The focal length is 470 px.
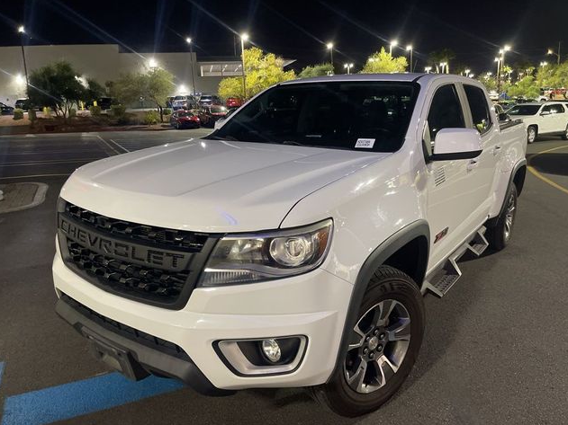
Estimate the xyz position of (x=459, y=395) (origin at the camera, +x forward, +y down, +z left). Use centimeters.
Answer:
(276, 108, -103)

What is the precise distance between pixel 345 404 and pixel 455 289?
228 cm

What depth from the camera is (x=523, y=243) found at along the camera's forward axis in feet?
18.4

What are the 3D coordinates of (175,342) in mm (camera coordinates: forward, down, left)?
(2036, 566, 472)

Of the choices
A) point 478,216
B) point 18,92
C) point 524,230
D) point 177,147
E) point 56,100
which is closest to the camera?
point 177,147

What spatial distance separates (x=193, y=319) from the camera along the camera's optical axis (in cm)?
200

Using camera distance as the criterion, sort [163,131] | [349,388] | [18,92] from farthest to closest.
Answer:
[18,92]
[163,131]
[349,388]

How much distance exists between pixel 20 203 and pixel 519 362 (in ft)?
25.4

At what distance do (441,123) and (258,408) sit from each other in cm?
242

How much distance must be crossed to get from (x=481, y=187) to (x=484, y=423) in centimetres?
214

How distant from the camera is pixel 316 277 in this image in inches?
79.0

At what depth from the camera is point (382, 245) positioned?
7.71 ft

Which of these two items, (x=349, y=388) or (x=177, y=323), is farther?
(x=349, y=388)

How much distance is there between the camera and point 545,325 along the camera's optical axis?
358 centimetres

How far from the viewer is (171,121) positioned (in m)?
32.2

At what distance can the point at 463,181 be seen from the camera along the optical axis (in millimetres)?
3538

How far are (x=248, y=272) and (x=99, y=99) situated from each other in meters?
52.6

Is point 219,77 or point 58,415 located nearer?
point 58,415

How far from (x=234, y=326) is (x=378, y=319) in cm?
91

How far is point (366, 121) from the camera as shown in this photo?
331 cm

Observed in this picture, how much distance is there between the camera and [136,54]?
2797 inches

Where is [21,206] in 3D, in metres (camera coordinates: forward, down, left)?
(7.69, -0.10, 4.31)
